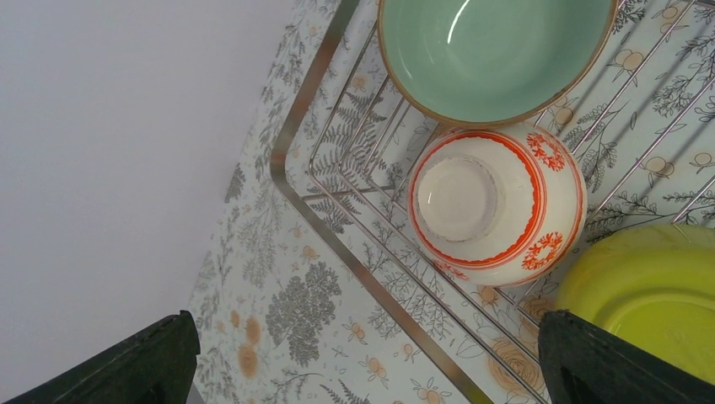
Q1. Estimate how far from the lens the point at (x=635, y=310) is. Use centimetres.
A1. about 15.9cm

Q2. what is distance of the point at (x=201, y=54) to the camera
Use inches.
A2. about 14.8in

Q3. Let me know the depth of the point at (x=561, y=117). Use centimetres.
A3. about 24.7cm

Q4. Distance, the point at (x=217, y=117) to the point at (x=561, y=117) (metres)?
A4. about 0.355m

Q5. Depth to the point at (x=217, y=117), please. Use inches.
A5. about 16.8in

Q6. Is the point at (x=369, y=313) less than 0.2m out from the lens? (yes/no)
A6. no

